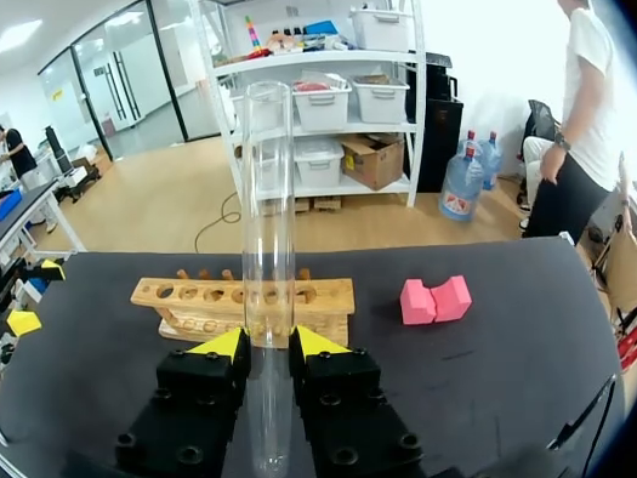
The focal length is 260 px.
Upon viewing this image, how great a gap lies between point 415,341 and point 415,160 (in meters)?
1.435

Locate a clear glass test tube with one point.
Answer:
(268, 257)

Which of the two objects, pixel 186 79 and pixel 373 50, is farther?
pixel 186 79

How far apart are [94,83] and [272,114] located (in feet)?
15.003

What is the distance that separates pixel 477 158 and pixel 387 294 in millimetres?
1528

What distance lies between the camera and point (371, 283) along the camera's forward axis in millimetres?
343

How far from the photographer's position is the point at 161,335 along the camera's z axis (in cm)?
27.5

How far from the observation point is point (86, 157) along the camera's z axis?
2402mm

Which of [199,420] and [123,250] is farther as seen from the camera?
[123,250]

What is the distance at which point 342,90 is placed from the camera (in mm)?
1076

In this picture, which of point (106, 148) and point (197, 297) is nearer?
point (197, 297)

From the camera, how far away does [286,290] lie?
4.35 inches

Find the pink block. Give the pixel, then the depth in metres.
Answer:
[438, 296], 0.295 metres

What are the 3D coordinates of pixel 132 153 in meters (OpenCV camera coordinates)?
(-2.845, -1.368, 3.077)

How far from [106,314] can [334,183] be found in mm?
1445

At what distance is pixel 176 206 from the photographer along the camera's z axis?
74.39 inches

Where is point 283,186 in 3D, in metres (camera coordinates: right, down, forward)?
(-0.015, -0.023, 0.111)

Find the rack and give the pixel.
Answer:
[238,299]

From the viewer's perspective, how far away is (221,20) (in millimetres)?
1132

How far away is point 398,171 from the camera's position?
1.597 m
